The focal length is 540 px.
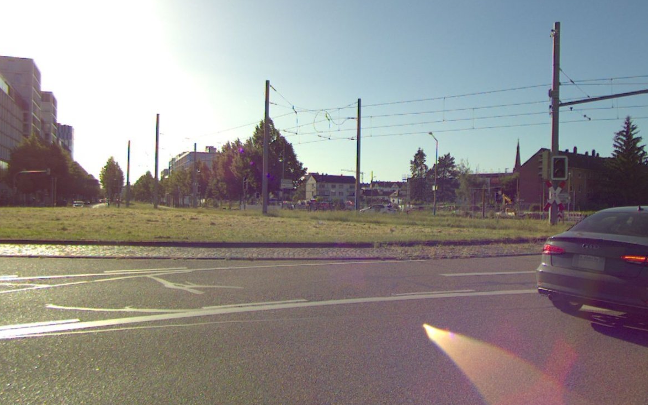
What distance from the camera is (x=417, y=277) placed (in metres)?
9.54

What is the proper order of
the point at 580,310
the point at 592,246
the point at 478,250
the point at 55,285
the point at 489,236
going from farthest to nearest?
the point at 489,236, the point at 478,250, the point at 55,285, the point at 580,310, the point at 592,246

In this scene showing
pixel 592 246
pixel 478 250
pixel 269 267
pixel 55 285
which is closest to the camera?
pixel 592 246

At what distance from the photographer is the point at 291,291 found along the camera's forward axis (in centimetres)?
775

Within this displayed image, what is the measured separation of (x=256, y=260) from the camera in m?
10.8

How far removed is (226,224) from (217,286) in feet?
33.9

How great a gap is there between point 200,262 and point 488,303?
212 inches

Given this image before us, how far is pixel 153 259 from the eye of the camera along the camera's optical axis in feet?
34.6

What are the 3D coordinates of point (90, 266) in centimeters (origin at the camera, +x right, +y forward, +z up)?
(-416, 949, -110)

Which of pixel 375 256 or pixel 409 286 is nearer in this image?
pixel 409 286

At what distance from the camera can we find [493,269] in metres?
10.8

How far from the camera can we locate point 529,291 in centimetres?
643

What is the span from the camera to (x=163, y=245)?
1229 centimetres

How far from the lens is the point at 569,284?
5969 millimetres

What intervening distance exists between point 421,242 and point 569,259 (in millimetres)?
8867

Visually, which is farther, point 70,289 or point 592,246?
point 70,289

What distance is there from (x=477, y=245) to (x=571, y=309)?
7.83 m

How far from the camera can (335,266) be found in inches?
408

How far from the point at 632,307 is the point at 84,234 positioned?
38.6ft

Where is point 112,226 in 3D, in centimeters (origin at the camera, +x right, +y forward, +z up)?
(-611, 1543, -67)

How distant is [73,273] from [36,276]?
1.80 feet

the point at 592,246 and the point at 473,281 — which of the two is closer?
the point at 592,246

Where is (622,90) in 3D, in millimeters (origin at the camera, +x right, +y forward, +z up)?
(11871, 22280, 4281)
